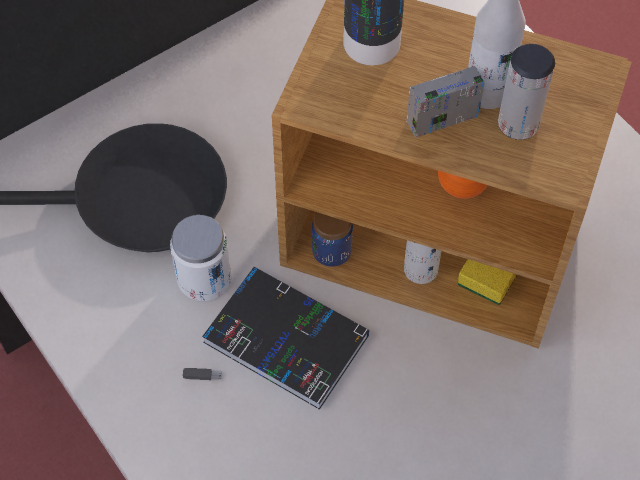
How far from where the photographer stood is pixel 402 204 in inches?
70.43

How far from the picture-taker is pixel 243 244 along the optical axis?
1992 mm

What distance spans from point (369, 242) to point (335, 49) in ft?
1.298

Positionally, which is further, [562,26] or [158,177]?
[562,26]

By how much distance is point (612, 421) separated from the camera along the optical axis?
72.51 inches

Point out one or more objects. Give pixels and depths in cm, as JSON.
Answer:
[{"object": "plug", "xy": [201, 374], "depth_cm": 186.6}, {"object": "box", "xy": [444, 101], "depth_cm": 156.8}]

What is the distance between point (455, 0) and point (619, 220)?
514 millimetres

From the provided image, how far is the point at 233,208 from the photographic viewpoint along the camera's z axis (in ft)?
6.647

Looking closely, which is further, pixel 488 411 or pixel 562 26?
pixel 562 26

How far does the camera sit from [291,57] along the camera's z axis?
7.154ft

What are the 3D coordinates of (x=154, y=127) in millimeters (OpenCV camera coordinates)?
(-269, -183, 2056)

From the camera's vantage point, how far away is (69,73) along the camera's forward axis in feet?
6.818

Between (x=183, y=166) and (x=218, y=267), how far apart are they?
0.261 metres

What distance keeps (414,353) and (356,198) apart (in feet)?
0.874

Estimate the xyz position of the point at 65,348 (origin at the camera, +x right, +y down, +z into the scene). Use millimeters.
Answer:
(-382, 163, 1901)

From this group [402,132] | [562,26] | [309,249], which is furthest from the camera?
[562,26]

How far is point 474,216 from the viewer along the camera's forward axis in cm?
177.9

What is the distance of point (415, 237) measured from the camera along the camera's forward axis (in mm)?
1762
